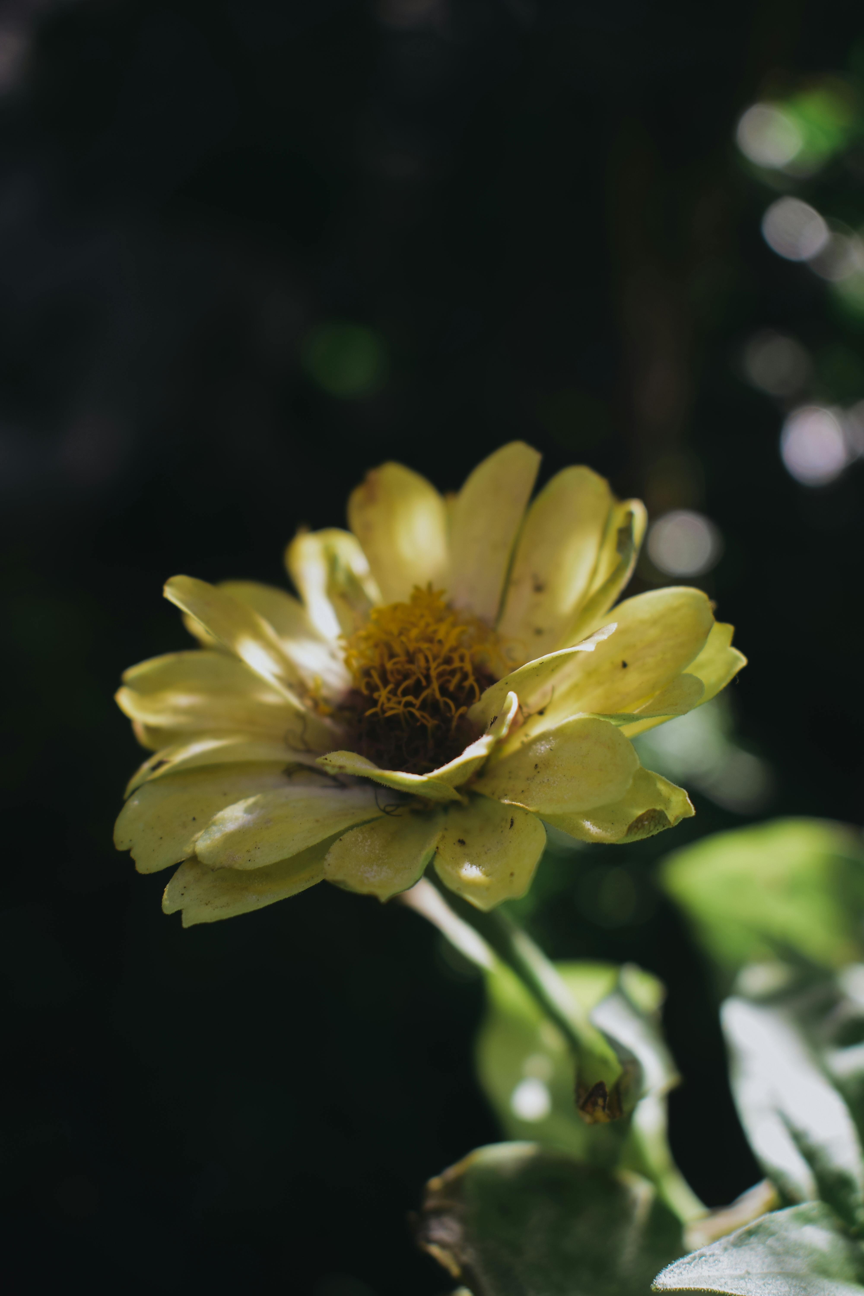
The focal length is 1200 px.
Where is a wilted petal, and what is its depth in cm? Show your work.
Pixel: (215, 699)
Endpoints: (124, 678), (337, 730)
Size in the image = √((337 − 124)² + (730 − 678)²) = 219 px
Physical size ≈ 2.1 cm
Depth = focal length × physical size / size in the image = 1200 × 2.1 / 219 = 11.5 cm
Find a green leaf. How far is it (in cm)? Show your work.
Pixel: (547, 1056)
Endpoints: (503, 1126), (640, 971)
Size in the image = √((640 − 503)² + (1126 − 971)²) = 207 px
Physical size ≈ 2.2 cm
Depth = focal length × physical size / size in the image = 1200 × 2.2 / 207 = 12.8 cm
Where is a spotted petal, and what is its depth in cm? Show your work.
Pixel: (553, 561)
Endpoints: (517, 662), (587, 468)
Size in the image = √((587 − 517)² + (662 − 468)²) = 206 px
Physical size ≈ 2.1 cm
Depth = focal length × physical size / size in the image = 1200 × 2.1 / 206 = 12.2 cm
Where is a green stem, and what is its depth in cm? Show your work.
Pixel: (552, 1006)
Endpoints: (433, 874), (622, 1112)
Size in the image = √((622 − 433)² + (1112 − 874)²) = 304 px
Physical size ≈ 2.8 cm
Depth = focal length × physical size / size in the image = 1200 × 2.8 / 304 = 11.1 cm
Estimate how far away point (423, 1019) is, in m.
0.16
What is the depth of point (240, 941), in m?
0.16
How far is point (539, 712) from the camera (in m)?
0.11
